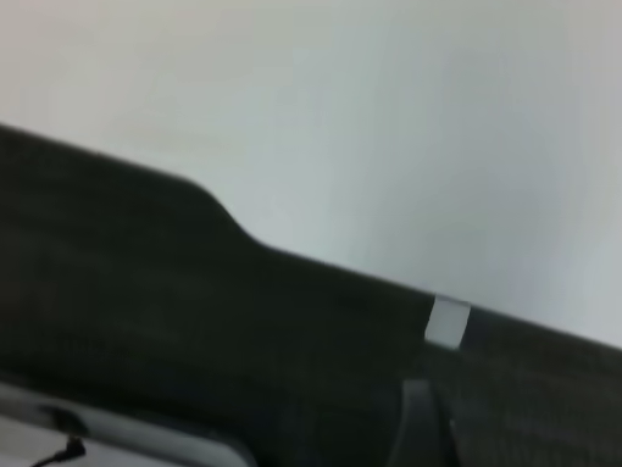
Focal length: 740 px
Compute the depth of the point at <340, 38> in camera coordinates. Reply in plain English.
I'd estimate 46.1 cm.

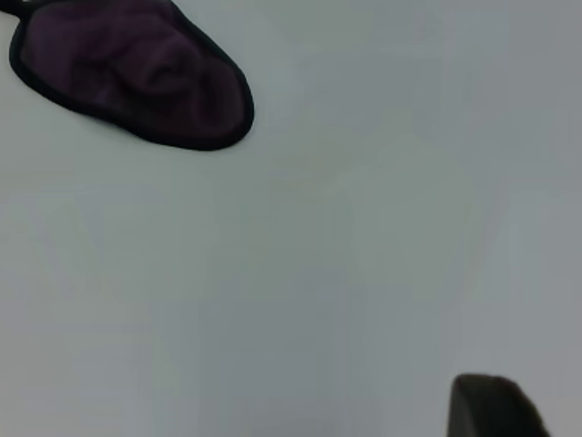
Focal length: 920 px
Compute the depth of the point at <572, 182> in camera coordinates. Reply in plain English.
I'd estimate 59.3 cm.

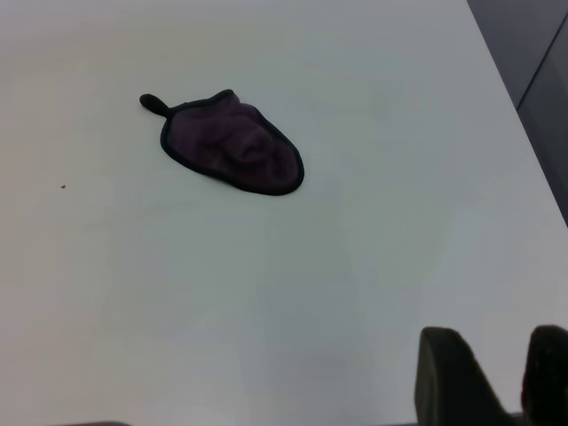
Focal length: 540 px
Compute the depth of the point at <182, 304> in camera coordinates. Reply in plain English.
I'd estimate 50.9 cm.

